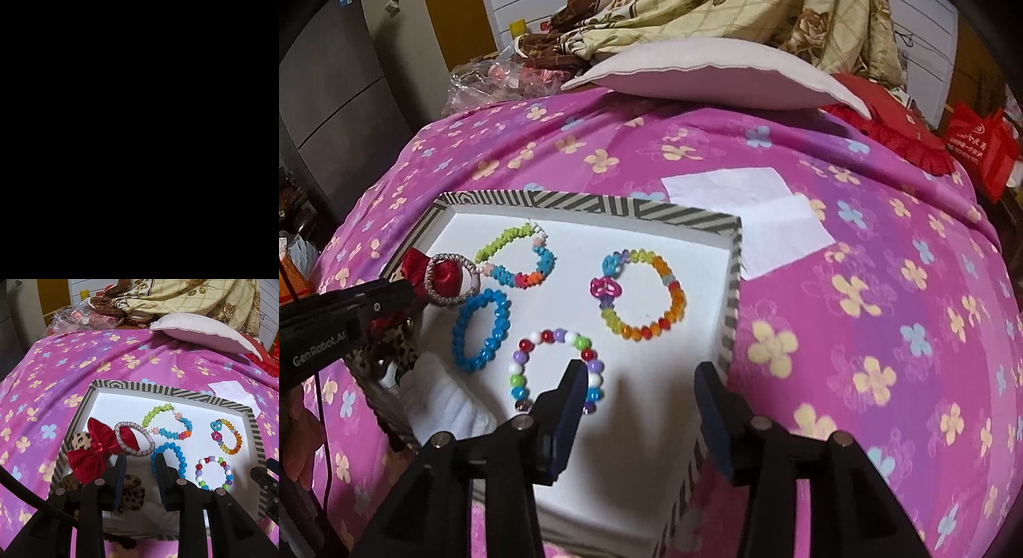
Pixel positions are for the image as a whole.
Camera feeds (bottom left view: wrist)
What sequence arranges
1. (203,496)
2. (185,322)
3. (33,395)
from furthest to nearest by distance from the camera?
(185,322)
(33,395)
(203,496)

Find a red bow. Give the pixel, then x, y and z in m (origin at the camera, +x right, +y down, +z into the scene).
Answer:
(96, 450), at (-0.055, 0.041, 0.158)

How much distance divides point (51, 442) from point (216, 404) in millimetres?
320

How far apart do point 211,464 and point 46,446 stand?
11.34 inches

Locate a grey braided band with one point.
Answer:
(134, 438)

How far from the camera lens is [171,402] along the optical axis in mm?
245

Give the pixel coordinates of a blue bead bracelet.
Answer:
(167,458)

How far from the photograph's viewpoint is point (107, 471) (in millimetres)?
89

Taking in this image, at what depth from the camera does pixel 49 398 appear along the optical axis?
0.236 m

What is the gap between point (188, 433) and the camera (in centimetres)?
20.7

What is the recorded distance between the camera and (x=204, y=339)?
1.052ft

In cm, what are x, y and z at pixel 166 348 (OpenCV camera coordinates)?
(8.1, -21.7, 35.9)

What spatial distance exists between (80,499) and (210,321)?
520mm

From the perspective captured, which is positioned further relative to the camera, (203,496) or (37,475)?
(37,475)

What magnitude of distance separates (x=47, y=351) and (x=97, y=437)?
485 millimetres

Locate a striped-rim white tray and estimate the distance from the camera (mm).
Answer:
(186,393), 222 mm

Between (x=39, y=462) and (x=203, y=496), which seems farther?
(x=39, y=462)

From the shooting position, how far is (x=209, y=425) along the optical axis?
0.220 m

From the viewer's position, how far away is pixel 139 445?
7.86 inches

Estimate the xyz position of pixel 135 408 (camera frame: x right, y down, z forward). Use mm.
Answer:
(-8, -18, 238)

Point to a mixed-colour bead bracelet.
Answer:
(214, 475)

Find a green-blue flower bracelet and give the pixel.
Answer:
(167, 420)

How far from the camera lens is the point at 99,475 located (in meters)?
0.141
